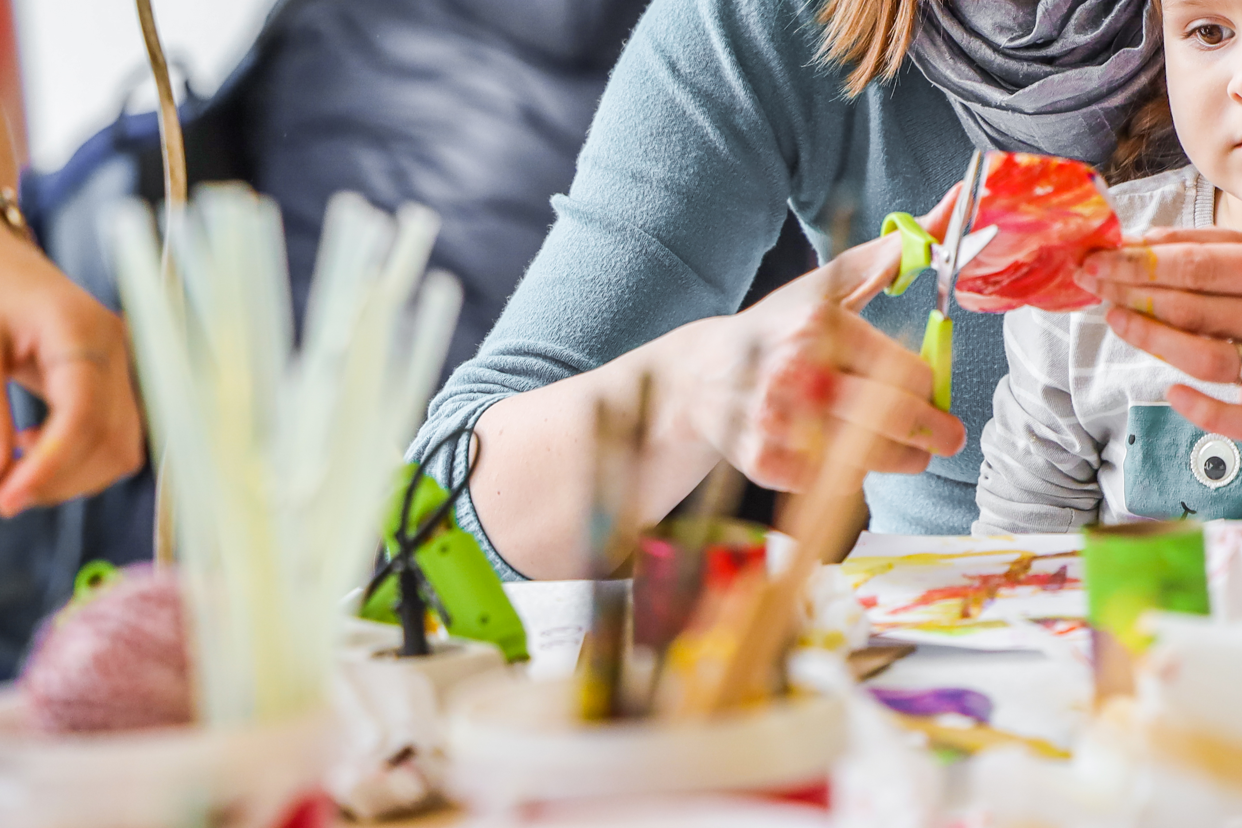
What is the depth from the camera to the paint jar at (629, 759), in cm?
267.2
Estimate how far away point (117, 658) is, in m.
2.696
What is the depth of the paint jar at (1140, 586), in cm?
284.5
